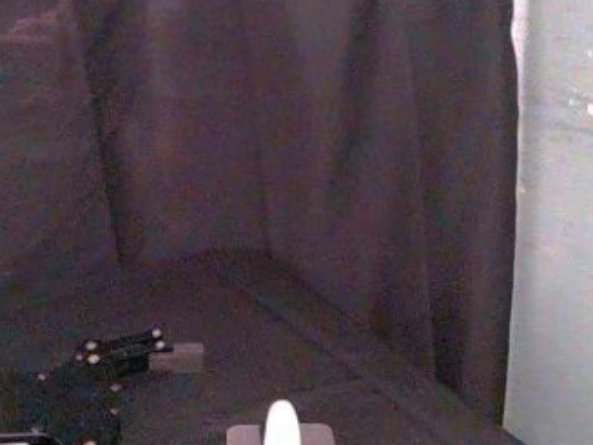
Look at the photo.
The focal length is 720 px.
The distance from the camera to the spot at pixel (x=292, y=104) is 84 centimetres.
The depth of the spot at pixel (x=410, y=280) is 94 centimetres.
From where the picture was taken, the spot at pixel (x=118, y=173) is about 81 centimetres away.
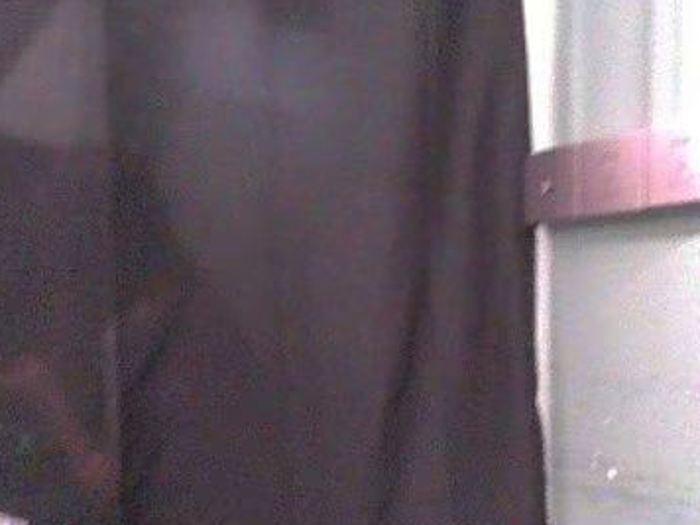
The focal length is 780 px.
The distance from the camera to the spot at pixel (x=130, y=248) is 81 centimetres.
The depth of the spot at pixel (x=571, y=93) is 91 centimetres.
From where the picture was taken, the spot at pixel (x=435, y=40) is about 92 centimetres away.
